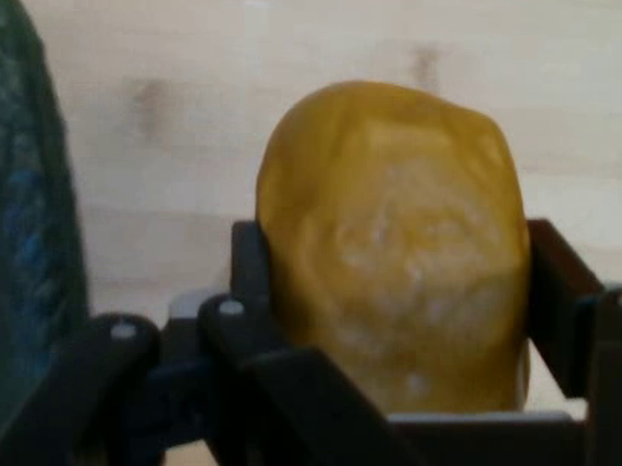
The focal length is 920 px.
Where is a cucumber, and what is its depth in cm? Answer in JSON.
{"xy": [22, 283], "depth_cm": 25.4}
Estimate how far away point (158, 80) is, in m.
0.323
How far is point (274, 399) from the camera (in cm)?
10.6
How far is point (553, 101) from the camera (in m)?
0.319
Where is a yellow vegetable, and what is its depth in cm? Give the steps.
Position in the image: (391, 216)
Opposite edges: (271, 247), (528, 247)
Span in pixels = 528 - 271 = 257 px
Physical span ~ 4.5 cm
Depth = focal length * physical span / span in pixels = 920 * 4.5 / 257 = 16.1 cm
